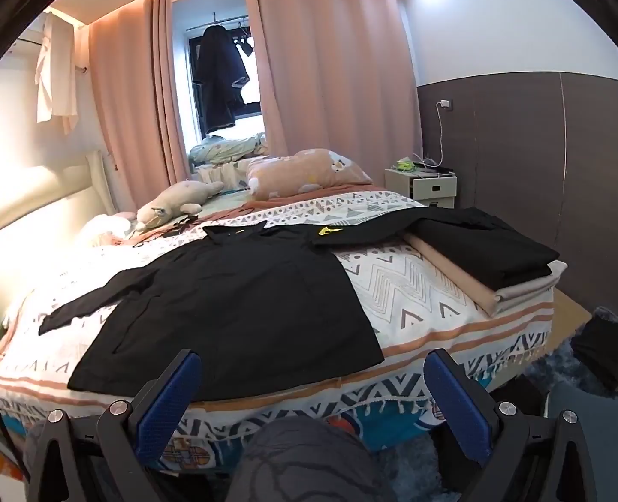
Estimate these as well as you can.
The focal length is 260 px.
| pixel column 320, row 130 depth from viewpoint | 1.8 meters |
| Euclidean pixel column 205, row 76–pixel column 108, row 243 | 1.6 meters |
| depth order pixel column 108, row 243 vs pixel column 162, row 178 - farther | pixel column 162, row 178 |
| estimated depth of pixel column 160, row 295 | 0.6 meters |
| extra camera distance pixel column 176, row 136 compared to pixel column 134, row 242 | 0.5 meters |
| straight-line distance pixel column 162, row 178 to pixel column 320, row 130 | 1.2 meters |
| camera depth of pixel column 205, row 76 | 1.7 meters |
